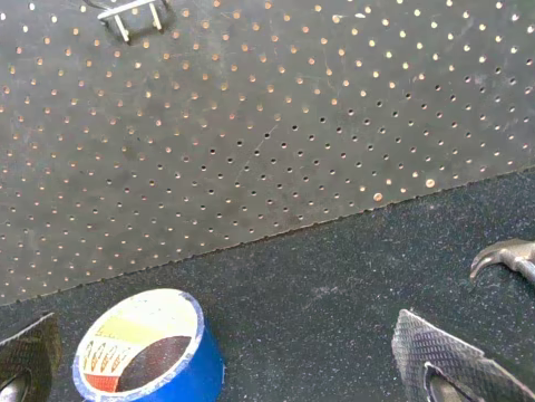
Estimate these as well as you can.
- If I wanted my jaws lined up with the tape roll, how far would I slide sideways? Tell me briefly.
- The TCP must translate sideways to align with the tape roll, by 0.067m left.
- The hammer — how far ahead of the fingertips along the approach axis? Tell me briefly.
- Looking down the gripper's axis, the fingertips are behind the hammer by 0.138m.
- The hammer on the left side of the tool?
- No.
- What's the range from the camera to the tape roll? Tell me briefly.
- The range from the camera to the tape roll is 0.288m.
